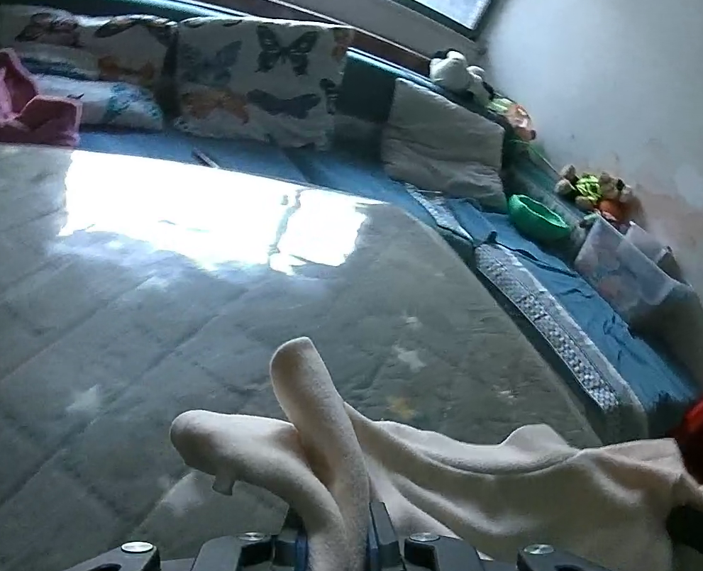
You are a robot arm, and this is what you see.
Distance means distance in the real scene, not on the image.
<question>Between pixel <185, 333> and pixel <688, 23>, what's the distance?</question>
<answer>2.48m</answer>
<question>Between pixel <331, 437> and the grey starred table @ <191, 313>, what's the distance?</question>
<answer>0.21m</answer>
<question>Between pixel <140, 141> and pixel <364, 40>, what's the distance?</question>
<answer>1.36m</answer>
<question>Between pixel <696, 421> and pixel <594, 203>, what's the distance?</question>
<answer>1.01m</answer>
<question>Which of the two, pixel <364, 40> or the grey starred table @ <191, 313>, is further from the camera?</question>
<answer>pixel <364, 40></answer>
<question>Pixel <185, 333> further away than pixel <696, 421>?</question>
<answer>no</answer>
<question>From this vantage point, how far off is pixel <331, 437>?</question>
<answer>0.15m</answer>
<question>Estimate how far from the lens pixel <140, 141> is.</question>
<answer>1.36m</answer>
